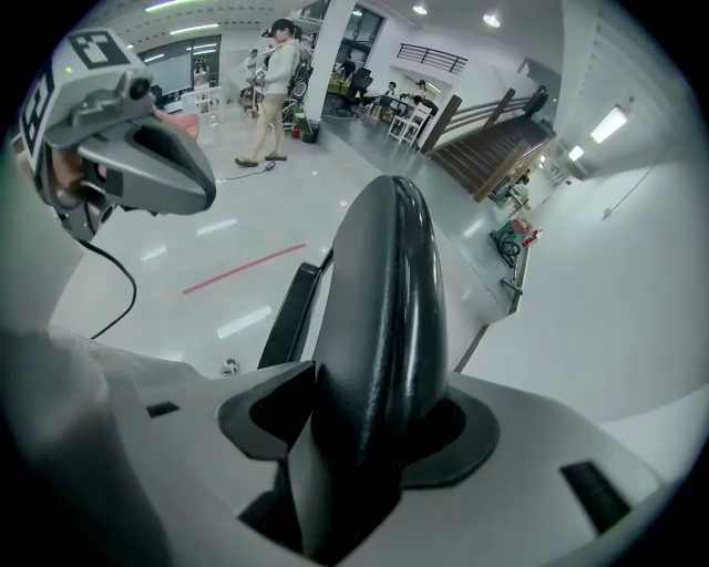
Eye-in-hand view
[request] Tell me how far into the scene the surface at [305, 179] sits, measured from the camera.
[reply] Around 1.626 metres.
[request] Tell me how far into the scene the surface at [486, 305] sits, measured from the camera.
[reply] Around 1.315 metres.
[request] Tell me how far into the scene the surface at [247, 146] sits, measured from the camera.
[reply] Around 1.701 metres.
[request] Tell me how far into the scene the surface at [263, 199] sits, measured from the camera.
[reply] Around 1.318 metres.
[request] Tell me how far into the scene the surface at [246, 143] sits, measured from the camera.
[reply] Around 1.743 metres.
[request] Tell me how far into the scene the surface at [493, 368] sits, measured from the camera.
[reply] Around 0.827 metres.
